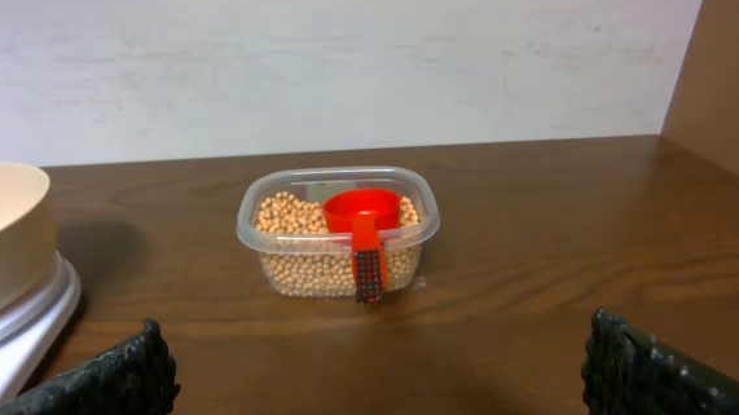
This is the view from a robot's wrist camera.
Measured along the approach axis, the fingertips are short of the scale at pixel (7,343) by 14 cm.
The horizontal offset in the image from the tool tip to the scale is 25 cm left.
